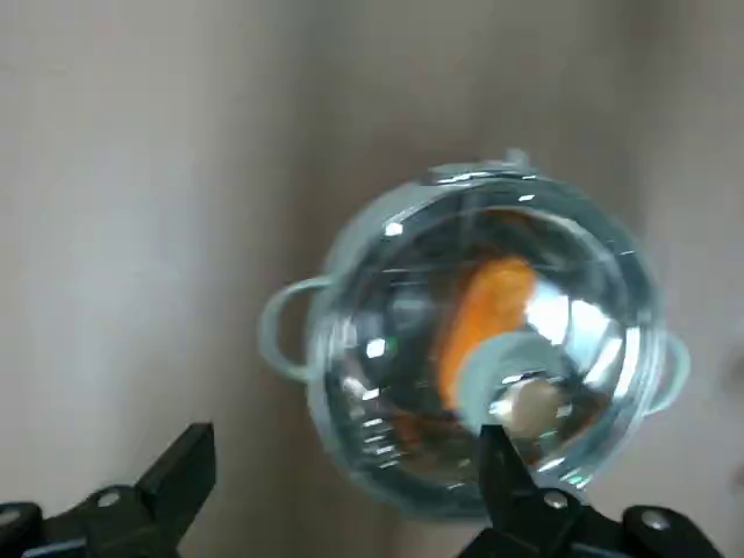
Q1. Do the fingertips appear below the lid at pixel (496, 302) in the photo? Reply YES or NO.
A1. YES

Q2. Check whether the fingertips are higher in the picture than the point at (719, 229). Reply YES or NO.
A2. NO

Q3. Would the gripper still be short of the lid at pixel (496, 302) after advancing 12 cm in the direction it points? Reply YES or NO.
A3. YES

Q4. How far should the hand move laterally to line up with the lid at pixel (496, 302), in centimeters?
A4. right 10.2

